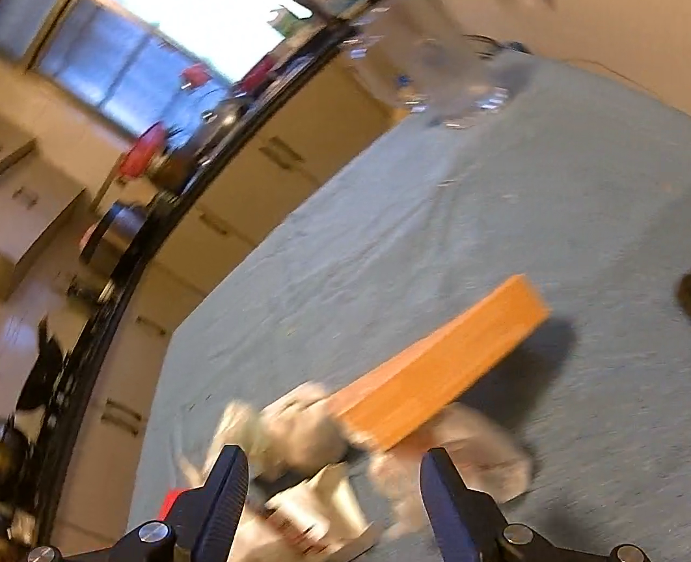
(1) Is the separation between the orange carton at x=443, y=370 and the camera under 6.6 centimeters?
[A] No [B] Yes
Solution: [A]
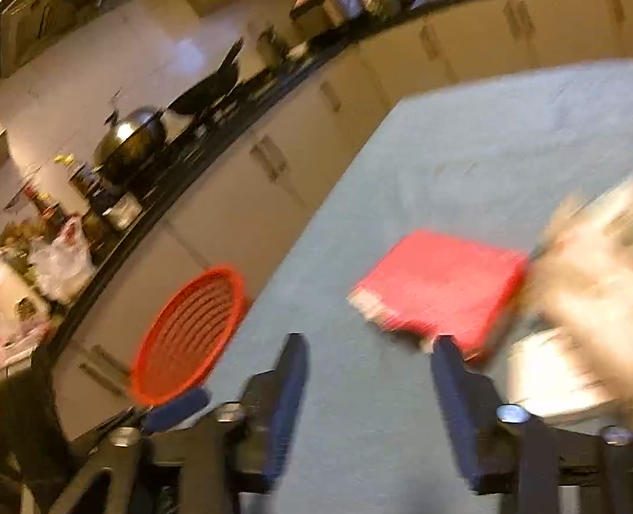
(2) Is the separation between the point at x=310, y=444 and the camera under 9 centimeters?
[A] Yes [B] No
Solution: [B]
